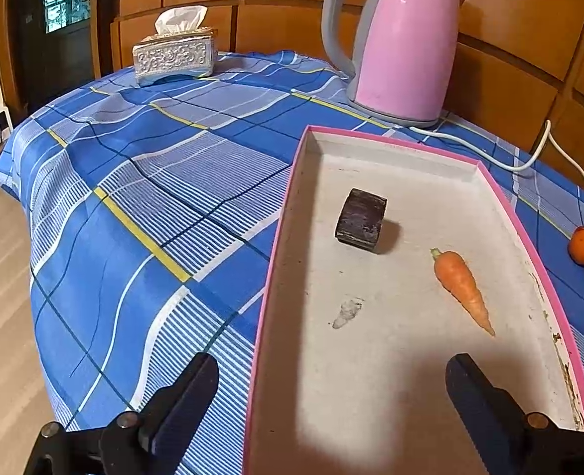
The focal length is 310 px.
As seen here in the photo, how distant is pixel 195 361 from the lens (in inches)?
3.77

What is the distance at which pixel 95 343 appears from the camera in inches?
7.51

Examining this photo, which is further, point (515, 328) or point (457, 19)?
point (457, 19)

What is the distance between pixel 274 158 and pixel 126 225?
0.153 meters

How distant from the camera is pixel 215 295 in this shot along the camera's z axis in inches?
6.84

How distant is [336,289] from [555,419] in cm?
16.8

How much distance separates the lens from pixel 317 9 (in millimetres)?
535

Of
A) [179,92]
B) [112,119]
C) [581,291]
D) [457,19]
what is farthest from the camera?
[179,92]

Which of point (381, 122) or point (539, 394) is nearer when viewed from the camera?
point (539, 394)

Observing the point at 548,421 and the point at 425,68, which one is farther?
the point at 425,68

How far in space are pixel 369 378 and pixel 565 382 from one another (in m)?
0.130

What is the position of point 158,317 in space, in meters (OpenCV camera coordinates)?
(-0.081, 0.046, 0.168)

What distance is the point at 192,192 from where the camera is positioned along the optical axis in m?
0.248

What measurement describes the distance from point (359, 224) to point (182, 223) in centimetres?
12.7

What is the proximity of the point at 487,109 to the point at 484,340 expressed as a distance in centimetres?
47.1

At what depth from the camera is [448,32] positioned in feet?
0.961

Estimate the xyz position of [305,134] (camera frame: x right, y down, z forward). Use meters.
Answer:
(0.010, -0.093, 0.265)

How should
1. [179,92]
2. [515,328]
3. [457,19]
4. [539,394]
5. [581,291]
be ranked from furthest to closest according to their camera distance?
[179,92] > [457,19] > [581,291] > [515,328] > [539,394]

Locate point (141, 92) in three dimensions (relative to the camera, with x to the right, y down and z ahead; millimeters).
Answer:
(-289, -277, 483)

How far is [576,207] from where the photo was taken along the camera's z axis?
0.315 metres

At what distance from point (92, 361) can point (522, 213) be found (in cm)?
44.0

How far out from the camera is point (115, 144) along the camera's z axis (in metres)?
0.315

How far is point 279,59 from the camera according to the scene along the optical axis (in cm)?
61.7
